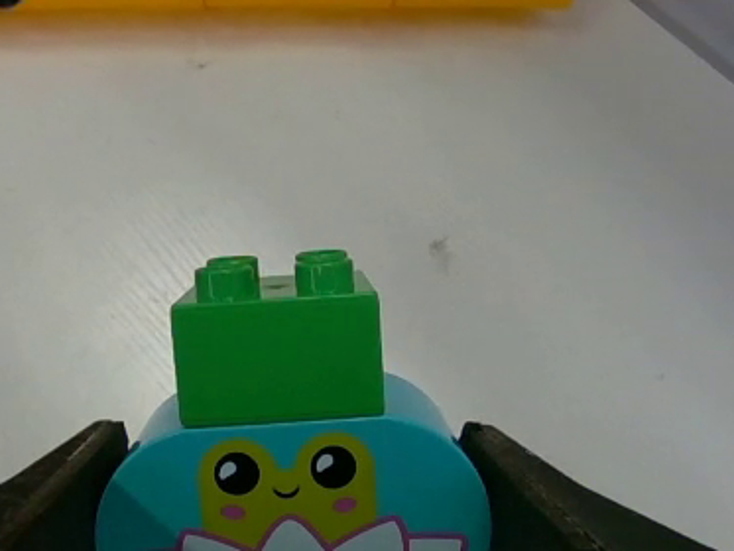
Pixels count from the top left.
[INFO] farther one between pixel (398, 351) and pixel (675, 542): Pixel (398, 351).
[INFO] pixel (30, 150) depth from viewpoint: 44.3 cm.
[INFO] depth to pixel (28, 71): 46.9 cm.
[INFO] which nearer pixel (410, 292) or pixel (508, 128): Pixel (410, 292).
[INFO] pixel (93, 2) distance to camera: 46.8 cm.
